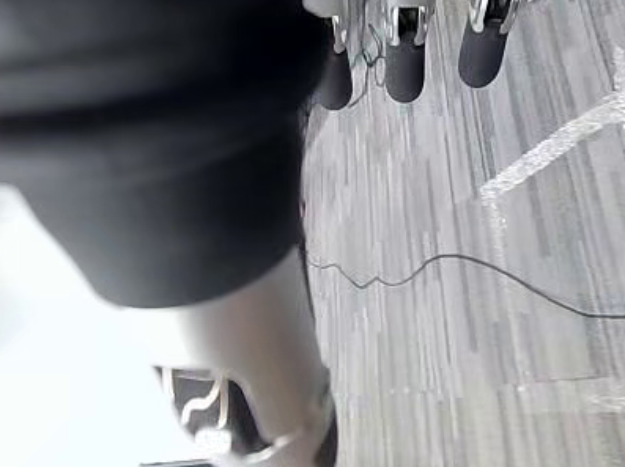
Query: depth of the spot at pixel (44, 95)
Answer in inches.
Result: Somewhere near 2.3 inches.
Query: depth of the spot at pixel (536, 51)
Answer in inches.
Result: Somewhere near 40.1 inches.
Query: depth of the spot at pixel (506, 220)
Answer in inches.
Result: Somewhere near 43.0 inches.
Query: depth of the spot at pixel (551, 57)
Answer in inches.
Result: Somewhere near 38.3 inches.
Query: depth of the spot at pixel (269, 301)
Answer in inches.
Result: Somewhere near 3.0 inches.
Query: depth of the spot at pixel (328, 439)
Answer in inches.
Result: Somewhere near 3.8 inches.
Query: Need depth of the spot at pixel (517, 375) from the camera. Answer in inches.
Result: The depth is 40.6 inches.
